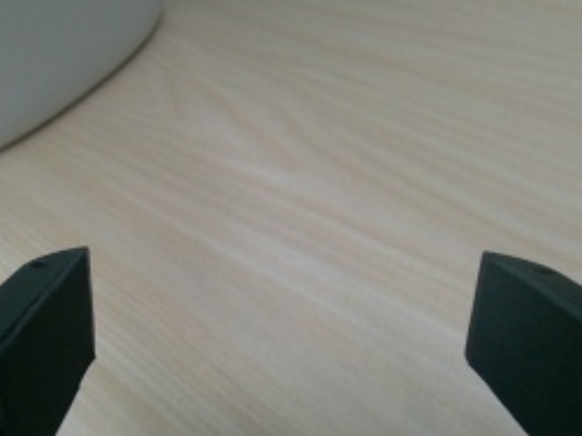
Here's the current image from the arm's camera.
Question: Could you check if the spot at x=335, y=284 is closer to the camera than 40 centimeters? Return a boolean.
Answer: True

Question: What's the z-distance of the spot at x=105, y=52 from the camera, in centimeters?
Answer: 22.0

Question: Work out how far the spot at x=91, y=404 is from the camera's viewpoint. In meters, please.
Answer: 0.138

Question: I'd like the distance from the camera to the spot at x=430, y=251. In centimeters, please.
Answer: 18.1

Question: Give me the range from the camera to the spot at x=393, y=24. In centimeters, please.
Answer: 26.8

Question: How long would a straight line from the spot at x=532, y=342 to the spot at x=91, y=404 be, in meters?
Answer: 0.115

